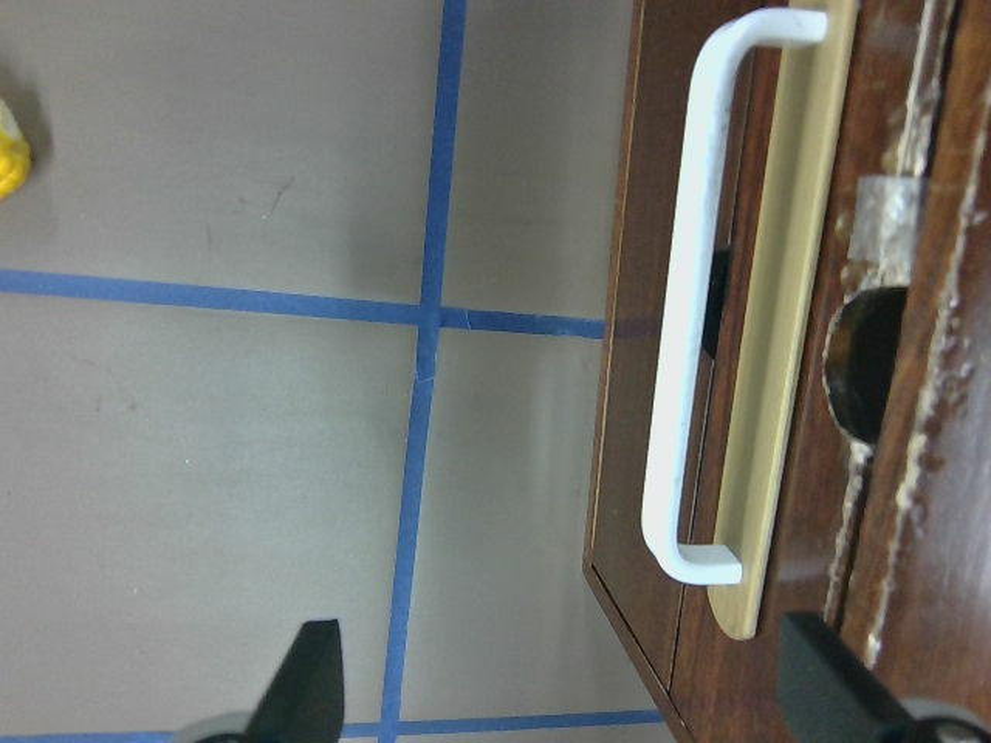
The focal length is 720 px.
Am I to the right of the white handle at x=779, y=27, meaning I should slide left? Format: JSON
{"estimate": false}
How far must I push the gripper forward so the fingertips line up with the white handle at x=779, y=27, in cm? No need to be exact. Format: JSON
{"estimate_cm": 4}
